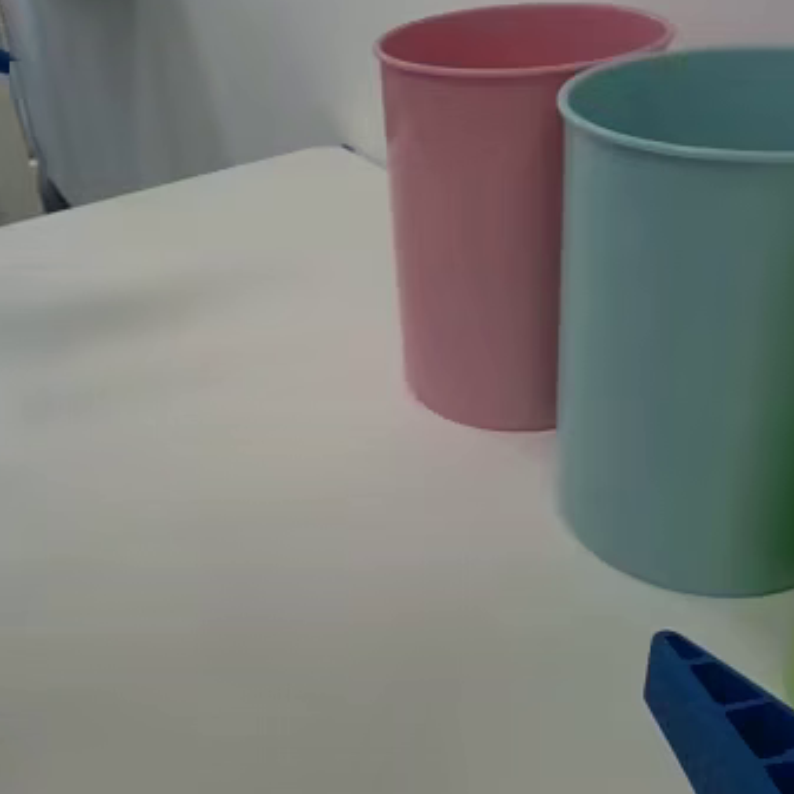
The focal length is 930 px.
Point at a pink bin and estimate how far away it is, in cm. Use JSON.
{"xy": [474, 130], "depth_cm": 44.8}
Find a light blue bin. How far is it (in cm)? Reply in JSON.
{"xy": [717, 255], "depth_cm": 33.5}
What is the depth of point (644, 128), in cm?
45.4
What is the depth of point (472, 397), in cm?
55.2
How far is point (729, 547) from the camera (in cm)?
40.9
